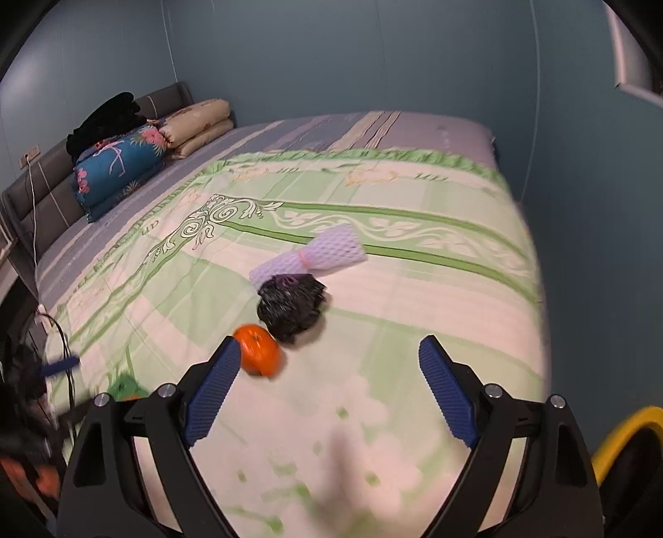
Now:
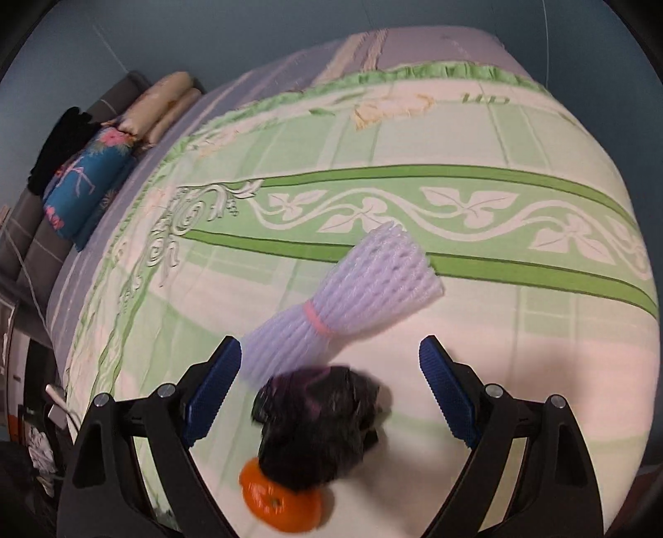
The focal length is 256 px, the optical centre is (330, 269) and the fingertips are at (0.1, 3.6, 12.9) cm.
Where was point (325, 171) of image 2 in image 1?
[321, 204]
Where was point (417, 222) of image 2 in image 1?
[363, 232]
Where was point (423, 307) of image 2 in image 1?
[355, 264]
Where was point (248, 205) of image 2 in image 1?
[270, 214]
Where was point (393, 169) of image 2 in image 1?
[358, 208]
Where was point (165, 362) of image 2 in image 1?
[186, 291]
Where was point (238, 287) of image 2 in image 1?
[255, 253]
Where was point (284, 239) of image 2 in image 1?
[289, 233]
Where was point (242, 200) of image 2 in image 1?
[267, 211]
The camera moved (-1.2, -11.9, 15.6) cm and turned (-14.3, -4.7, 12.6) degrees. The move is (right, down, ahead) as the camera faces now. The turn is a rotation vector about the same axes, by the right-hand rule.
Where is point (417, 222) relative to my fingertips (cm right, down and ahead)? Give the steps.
In image 1: (363, 232)
Lens distortion: small
Without the rotation = (363, 232) rotated by (14.3, 4.7, -12.6) degrees = (371, 153)
Parallax in y = 153 - 222 = -69 px
Pixels from centre = 153 - 269 = -116 px
Depth = (focal length * move down - pixels from centre * move ahead) / parallax = (256 * (-11.9) - (-116) * 15.6) / (-69) = (-3046.4 - (-1809.6)) / (-69) = -1236.8 / (-69) = 17.9 cm
Right of the camera ~ 6.4 cm
Down from the camera ~ -3.5 cm
From the fingertips = (right, down, depth) - fingertips = (6.4, -3.5, 17.9) - (0.1, 3.6, 12.9) = (6.3, -7.1, 5.0) cm
Is that point where the fingertips would close? no
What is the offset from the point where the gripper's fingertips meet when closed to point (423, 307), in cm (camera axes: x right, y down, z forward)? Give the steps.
In image 1: (355, 264)
Lens distortion: small
Without the rotation = (355, 264) rotated by (14.3, 4.7, -12.6) degrees = (369, 190)
Parallax in y = 190 - 307 = -117 px
Pixels from centre = 190 - 269 = -79 px
Depth = (focal length * move down - pixels from centre * move ahead) / parallax = (256 * (-11.9) - (-79) * 15.6) / (-117) = (-3046.4 - (-1232.4)) / (-117) = -1814 / (-117) = 15.5 cm
Right of the camera ~ 6.0 cm
Down from the camera ~ 2.4 cm
From the fingertips = (right, down, depth) - fingertips = (6.0, 2.4, 15.5) - (0.1, 3.6, 12.9) = (5.9, -1.2, 2.6) cm
Is that point where the fingertips would close? no
